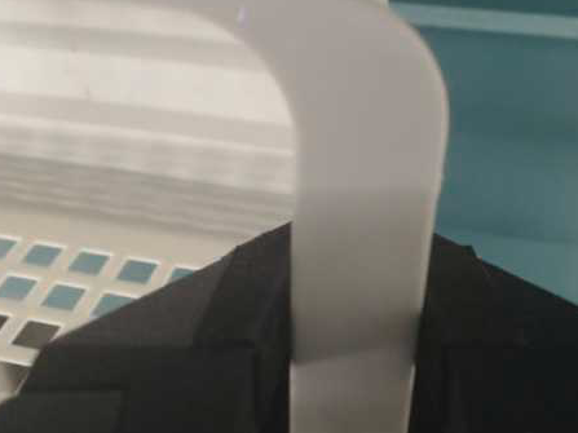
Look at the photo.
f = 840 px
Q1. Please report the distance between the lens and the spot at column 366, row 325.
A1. 11.8 centimetres

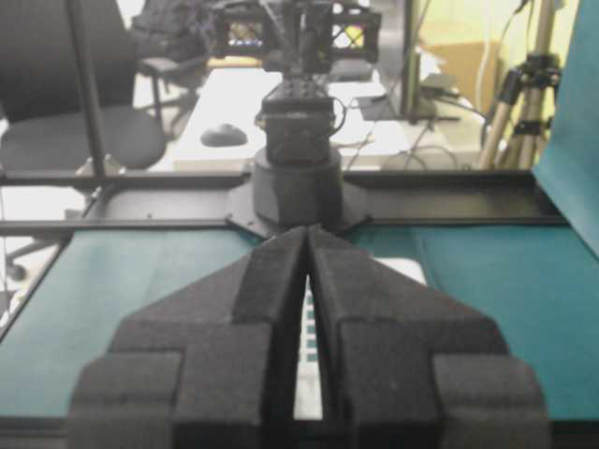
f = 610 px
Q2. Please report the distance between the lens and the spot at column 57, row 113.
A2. 199.3 centimetres

